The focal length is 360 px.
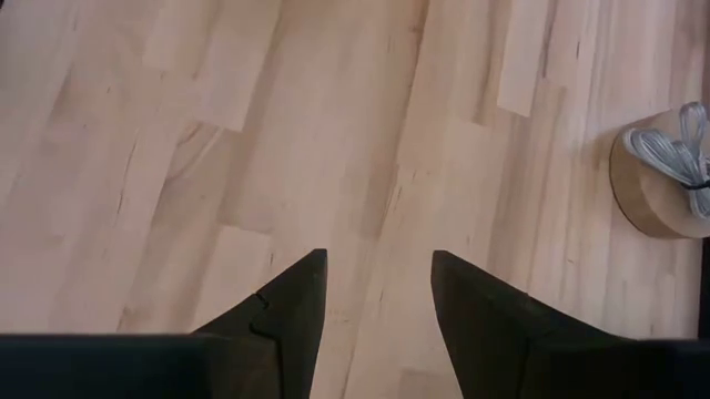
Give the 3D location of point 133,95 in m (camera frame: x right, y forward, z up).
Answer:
(-0.177, 0.288, 0.086)

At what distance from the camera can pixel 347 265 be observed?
1.028ft

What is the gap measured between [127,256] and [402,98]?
27.2 cm

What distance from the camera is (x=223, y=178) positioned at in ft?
0.98

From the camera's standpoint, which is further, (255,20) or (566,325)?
(255,20)

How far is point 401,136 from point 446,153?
0.05m

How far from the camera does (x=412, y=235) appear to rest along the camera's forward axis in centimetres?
33.1

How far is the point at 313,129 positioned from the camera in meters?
0.32

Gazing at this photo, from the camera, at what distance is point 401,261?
1.068ft

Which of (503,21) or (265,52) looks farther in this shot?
(503,21)

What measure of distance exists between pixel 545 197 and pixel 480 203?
7.7 centimetres

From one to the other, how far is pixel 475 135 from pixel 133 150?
0.31 meters

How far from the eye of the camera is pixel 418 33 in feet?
1.17

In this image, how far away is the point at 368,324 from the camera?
1.022 ft

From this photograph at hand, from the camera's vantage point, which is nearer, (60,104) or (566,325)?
(566,325)

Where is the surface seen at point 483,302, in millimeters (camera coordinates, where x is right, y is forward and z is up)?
(27, 74, -21)

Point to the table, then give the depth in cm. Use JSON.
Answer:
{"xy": [377, 289], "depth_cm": 31.7}

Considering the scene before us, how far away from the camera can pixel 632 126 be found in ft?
1.25
